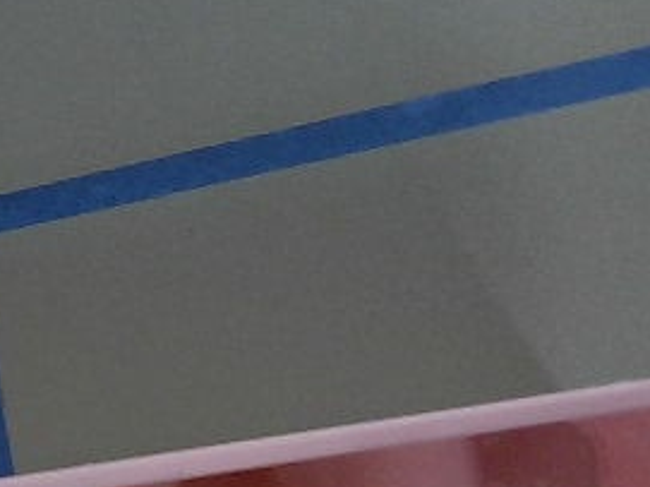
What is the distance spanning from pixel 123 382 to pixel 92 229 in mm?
41

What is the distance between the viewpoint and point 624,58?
28.5 cm

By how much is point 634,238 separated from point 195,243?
0.107m

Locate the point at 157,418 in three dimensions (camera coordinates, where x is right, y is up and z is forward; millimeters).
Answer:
(-43, -45, 283)

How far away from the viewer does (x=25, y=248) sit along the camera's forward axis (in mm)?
288

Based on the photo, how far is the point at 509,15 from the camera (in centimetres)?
28.8

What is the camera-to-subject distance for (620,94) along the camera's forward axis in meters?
0.285

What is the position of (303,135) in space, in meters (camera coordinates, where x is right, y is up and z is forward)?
(-0.006, 0.028, 0.287)

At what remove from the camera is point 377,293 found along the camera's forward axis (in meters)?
0.283

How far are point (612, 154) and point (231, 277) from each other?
98 mm

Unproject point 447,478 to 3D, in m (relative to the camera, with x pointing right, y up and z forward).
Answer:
(0.029, -0.057, 0.273)

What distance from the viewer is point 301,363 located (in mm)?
282

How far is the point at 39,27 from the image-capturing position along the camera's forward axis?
0.960 feet

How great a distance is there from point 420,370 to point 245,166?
0.223 ft

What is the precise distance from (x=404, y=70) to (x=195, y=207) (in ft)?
0.207

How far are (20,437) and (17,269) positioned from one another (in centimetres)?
4.5

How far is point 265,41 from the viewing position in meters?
0.290

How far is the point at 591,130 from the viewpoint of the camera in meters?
0.284
